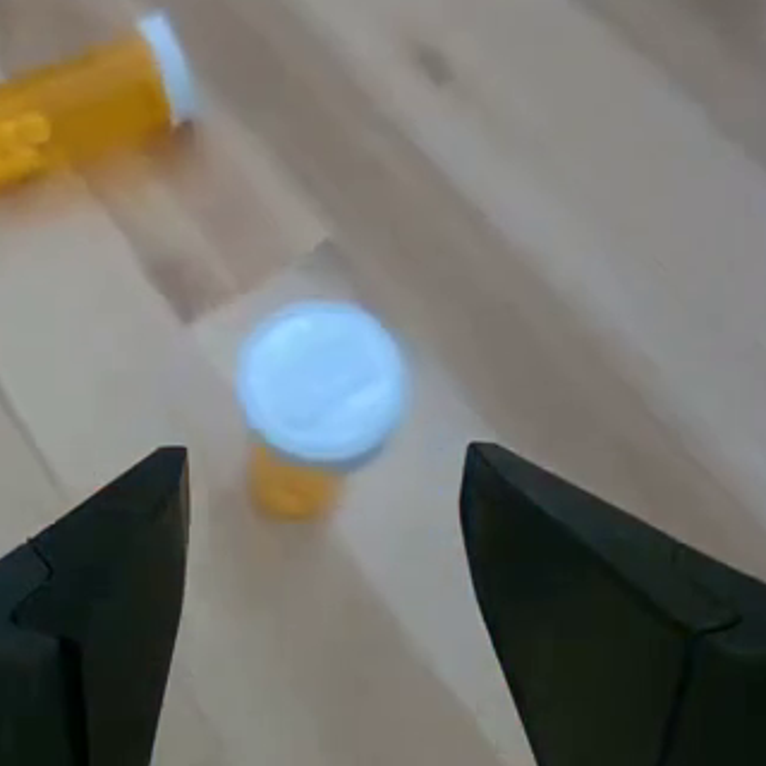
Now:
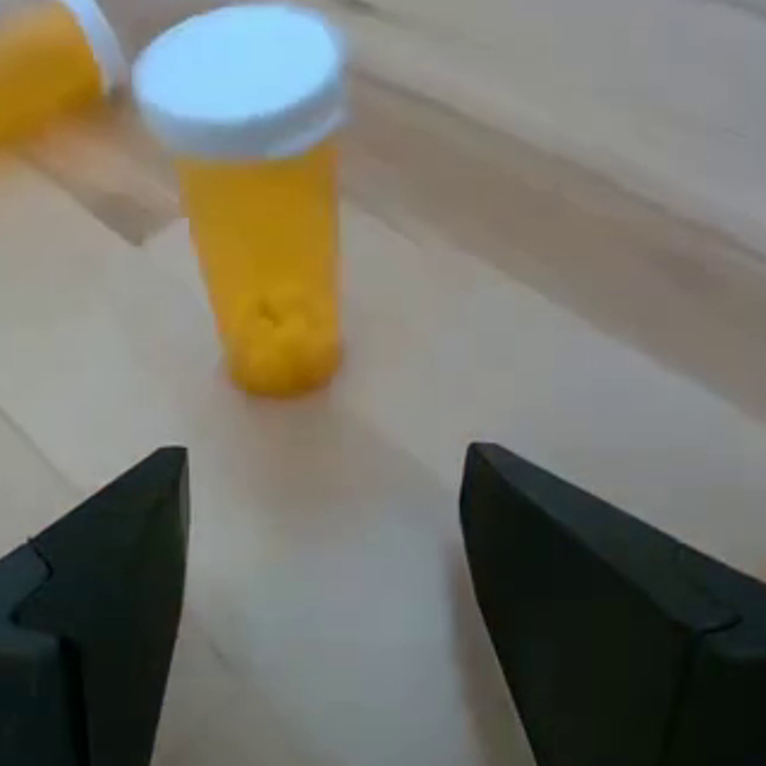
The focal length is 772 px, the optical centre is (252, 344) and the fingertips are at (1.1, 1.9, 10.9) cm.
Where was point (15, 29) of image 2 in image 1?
[93, 61]
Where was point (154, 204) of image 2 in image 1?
[204, 275]
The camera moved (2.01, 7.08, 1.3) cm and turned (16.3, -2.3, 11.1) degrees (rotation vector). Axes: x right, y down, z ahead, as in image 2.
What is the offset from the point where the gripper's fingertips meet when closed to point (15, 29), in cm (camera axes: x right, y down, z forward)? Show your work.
Same point in image 1: (93, 61)
Lens distortion: small
Corrected for the turn = (93, 61) rotated by (-16.3, 2.3, -11.1) degrees = (105, 322)
Shift in y = 322 - 29 = 293 px
Pixels from centre = 322 - 344 = -22 px
Depth = (focal length * move down - pixels from centre * move ahead) / shift = (772 * 7.08 - (-22) * 1.3) / 293 = (5465.76 - (-28.6)) / 293 = 5494.36 / 293 = 18.8 cm
Right of the camera = (x - centre x) * depth / focal length = (15 - 252) * 18.8 / 772 = -5.8 cm
Down from the camera = (y - centre y) * depth / focal length = (29 - 344) * 18.8 / 772 = -7.7 cm
From the fingertips = (right, down, depth) - fingertips = (-5.8, -7.7, 18.8) - (1.1, 1.9, 10.9) = (-6.9, -9.6, 7.9) cm
Between the fingers? no
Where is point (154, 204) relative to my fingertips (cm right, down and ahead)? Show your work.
Same point in image 1: (204, 275)
Lens distortion: small
Corrected for the turn = (204, 275) rotated by (-16.3, 2.3, -11.1) degrees = (244, 503)
Shift in y = 503 - 204 = 299 px
Pixels from centre = 503 - 344 = 159 px
Depth = (focal length * move down - pixels from centre * move ahead) / shift = (772 * 7.08 - 159 * 1.3) / 299 = (5465.76 - 206.7) / 299 = 5259.06 / 299 = 17.6 cm
Right of the camera = (x - centre x) * depth / focal length = (154 - 252) * 17.6 / 772 = -2.2 cm
Down from the camera = (y - centre y) * depth / focal length = (204 - 344) * 17.6 / 772 = -3.2 cm
From the fingertips = (right, down, depth) - fingertips = (-2.2, -3.2, 17.6) - (1.1, 1.9, 10.9) = (-3.3, -5.1, 6.7) cm
Between the fingers? no
